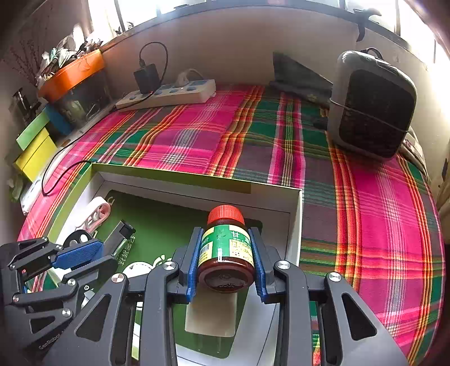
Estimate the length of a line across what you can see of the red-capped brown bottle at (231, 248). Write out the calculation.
True span ≈ 2.9 cm
Endpoints: (200, 248), (251, 248)
Span in pixels = 251 - 200 = 51 px
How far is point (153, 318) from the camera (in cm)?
4.5
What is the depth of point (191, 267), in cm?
7.9
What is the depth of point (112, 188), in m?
0.188
